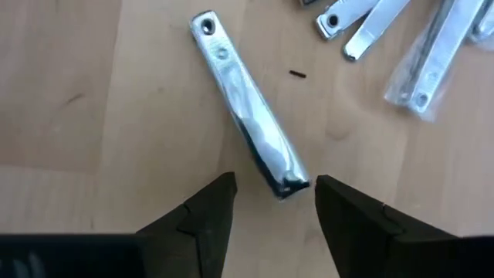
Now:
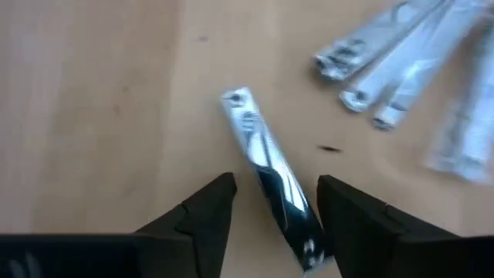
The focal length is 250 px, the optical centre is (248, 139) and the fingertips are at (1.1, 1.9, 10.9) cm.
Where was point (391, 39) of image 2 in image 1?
out of view
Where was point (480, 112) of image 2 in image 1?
[436, 50]
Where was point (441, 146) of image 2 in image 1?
[401, 81]
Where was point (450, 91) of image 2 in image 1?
[419, 17]
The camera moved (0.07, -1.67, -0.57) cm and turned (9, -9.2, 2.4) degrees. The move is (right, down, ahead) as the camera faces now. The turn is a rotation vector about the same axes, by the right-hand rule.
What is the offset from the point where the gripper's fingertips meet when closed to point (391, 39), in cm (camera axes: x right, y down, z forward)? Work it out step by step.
Same point in image 1: out of view, so can't triangulate
Estimated depth ≈ 10.9 cm
Right of the camera = (x - centre x) × depth / focal length = (391 - 248) × 10.9 / 250 = 6.2 cm
Down from the camera = (y - centre y) × depth / focal length = (39 - 139) × 10.9 / 250 = -4.4 cm
From the fingertips = (right, down, depth) - fingertips = (6.2, -4.4, 10.9) - (1.1, 1.9, 10.9) = (5.1, -6.3, 0.0) cm
If I closed now, would that point be between the fingertips? no
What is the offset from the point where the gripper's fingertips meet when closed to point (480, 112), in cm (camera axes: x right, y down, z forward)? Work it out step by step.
Same point in image 1: (436, 50)
Lens distortion: small
Corrected for the turn = (436, 50) rotated by (-9, 9.2, -2.4) degrees = (492, 73)
Shift in y = 73 - 112 = -39 px
Pixels from centre = 73 - 139 = -66 px
Depth = (focal length × move down - pixels from centre × move ahead) / shift = (250 × (-1.67) - (-66) × (-0.57)) / (-39) = (-417.5 - 37.62) / (-39) = -455.12 / (-39) = 11.7 cm
Right of the camera = (x - centre x) × depth / focal length = (480 - 248) × 11.7 / 250 = 10.9 cm
Down from the camera = (y - centre y) × depth / focal length = (112 - 139) × 11.7 / 250 = -1.3 cm
From the fingertips = (right, down, depth) - fingertips = (10.9, -1.3, 11.7) - (1.1, 1.9, 10.9) = (9.8, -3.2, 0.8) cm
If I closed now, would that point be between the fingertips? no
